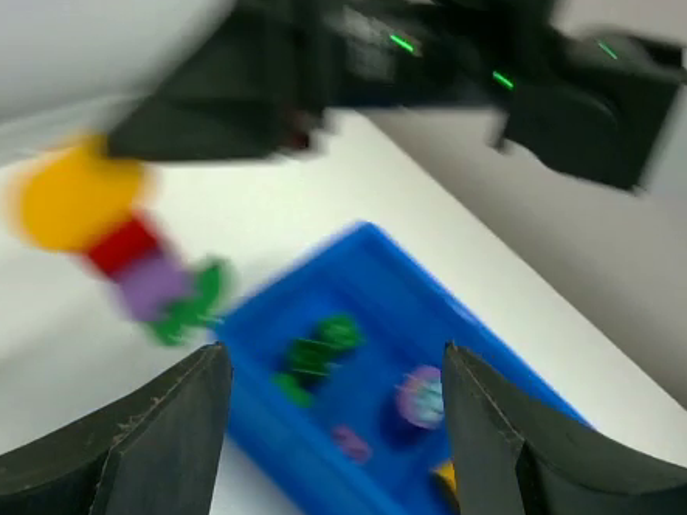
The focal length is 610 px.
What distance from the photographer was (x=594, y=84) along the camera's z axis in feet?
0.912

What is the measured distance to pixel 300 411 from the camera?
383 mm

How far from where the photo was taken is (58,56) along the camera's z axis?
56.5 centimetres

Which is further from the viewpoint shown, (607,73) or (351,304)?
(351,304)

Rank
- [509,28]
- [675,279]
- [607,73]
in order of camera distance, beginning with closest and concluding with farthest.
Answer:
[607,73] < [509,28] < [675,279]

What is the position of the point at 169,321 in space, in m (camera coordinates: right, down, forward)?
(-0.078, 0.029, 0.274)

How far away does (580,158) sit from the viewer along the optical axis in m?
0.290

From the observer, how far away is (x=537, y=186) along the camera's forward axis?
2.454 ft

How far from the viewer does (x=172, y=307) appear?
0.891 feet

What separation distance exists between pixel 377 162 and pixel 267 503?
1.454 feet

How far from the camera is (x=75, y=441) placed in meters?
0.087

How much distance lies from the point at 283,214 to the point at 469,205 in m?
0.302

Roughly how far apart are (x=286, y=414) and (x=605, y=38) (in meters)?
0.279

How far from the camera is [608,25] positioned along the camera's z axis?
633mm

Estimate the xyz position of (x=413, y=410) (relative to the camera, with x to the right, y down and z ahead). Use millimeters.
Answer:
(56, 122, 478)

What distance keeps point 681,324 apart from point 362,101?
593 millimetres

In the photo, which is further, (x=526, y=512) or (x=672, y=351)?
(x=672, y=351)

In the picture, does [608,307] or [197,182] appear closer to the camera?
[197,182]

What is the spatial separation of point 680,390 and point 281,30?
712 mm

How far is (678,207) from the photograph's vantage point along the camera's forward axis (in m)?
0.664

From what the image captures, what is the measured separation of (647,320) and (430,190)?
31.3 centimetres

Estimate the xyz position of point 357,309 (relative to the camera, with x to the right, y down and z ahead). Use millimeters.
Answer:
(13, 49, 565)

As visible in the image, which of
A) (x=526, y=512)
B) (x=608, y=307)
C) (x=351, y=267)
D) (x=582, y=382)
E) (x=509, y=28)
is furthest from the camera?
(x=608, y=307)
